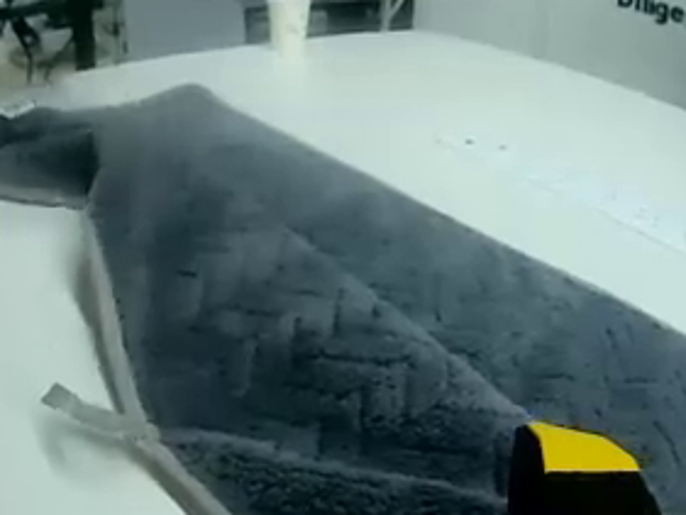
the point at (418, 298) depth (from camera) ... 262 mm.
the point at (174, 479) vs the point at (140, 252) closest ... The point at (174, 479).
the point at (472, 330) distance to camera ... 246 mm.
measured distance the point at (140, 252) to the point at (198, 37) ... 2365 mm.
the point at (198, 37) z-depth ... 2283 mm.
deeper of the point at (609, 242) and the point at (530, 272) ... The point at (609, 242).
